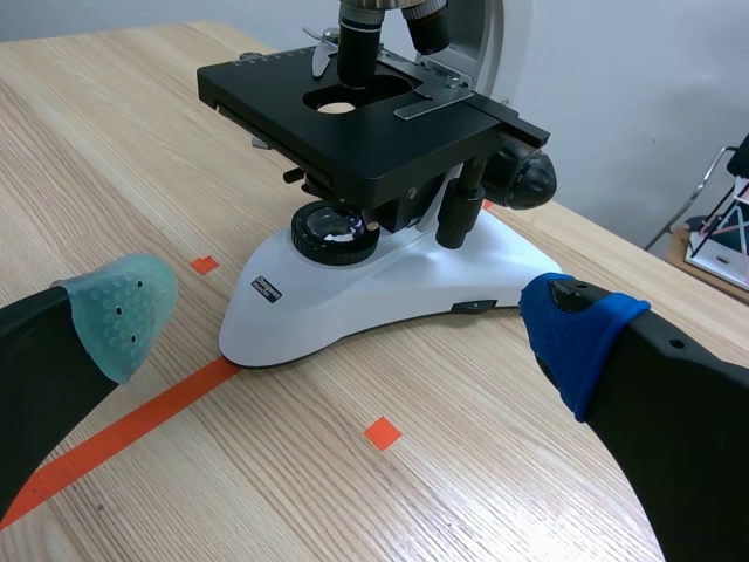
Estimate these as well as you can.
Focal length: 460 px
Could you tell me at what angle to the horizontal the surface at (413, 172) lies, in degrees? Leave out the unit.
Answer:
85
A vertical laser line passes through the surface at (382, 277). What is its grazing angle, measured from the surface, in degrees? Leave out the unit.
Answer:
47
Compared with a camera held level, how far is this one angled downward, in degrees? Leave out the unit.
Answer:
44
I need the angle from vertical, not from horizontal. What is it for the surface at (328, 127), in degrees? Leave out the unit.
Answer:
89
